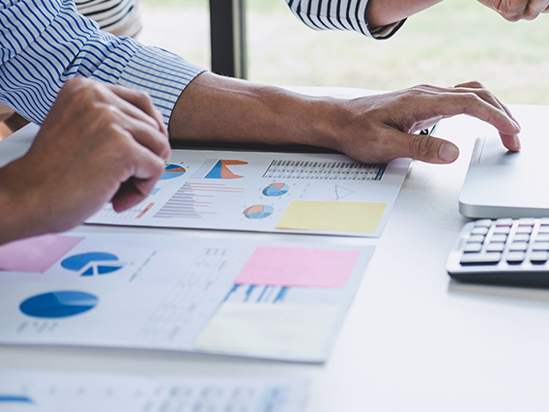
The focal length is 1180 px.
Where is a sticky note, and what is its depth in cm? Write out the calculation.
Pixel: (269, 329)
Endpoints: (198, 336), (334, 324)
Apparent size = √((334 - 198)² + (336 - 324)²) = 137 px
Real size ≈ 8.2 cm
Depth = focal length · real size / apparent size = 1180 · 8.2 / 137 = 70.6 cm
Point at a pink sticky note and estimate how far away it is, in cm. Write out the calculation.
Pixel: (298, 267)
Endpoints: (242, 270), (356, 262)
Apparent size = √((356 - 242)² + (270 - 262)²) = 114 px
Real size ≈ 7.5 cm
Depth = focal length · real size / apparent size = 1180 · 7.5 / 114 = 77.6 cm
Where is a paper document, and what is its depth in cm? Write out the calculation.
Pixel: (267, 193)
Endpoints: (90, 220), (400, 188)
Apparent size = √((400 - 90)² + (220 - 188)²) = 312 px
Real size ≈ 23.5 cm
Depth = focal length · real size / apparent size = 1180 · 23.5 / 312 = 88.9 cm
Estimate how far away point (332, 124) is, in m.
0.98
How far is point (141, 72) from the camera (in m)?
0.99
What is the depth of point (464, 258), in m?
0.77
